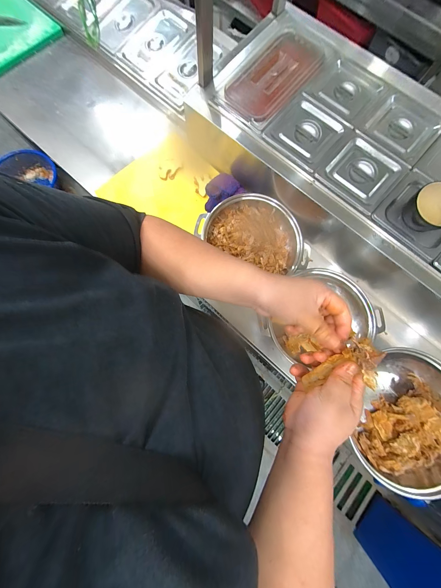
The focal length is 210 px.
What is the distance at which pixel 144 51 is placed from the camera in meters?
0.803

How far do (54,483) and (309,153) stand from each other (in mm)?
735

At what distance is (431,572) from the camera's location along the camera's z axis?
989 millimetres

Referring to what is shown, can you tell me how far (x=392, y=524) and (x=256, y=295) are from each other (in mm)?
1828

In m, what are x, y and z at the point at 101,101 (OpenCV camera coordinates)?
(-0.450, -0.725, 0.797)

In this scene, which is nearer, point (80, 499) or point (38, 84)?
point (80, 499)

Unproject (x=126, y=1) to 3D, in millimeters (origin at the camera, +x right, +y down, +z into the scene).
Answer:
(-364, -1134, 818)

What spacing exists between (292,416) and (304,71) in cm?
86.2

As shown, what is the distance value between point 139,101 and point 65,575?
114.9 cm

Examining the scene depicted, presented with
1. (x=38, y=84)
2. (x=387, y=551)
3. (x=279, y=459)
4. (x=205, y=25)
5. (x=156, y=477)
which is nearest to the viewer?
(x=156, y=477)

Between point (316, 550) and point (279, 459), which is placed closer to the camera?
point (316, 550)

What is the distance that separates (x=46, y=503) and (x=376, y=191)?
2.456ft

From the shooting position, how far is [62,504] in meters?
0.116

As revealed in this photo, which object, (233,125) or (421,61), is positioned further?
(421,61)

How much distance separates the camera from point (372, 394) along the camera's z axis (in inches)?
23.86

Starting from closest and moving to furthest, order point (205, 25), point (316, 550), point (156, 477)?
1. point (156, 477)
2. point (316, 550)
3. point (205, 25)

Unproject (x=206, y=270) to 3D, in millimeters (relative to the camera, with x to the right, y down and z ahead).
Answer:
(-21, -36, 314)

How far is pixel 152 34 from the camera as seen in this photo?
0.815m

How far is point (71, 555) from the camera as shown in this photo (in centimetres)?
11.0

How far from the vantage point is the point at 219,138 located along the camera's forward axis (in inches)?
31.32

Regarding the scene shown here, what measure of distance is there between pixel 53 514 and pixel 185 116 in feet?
3.433

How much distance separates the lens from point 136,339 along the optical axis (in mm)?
185

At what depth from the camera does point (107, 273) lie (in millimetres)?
196
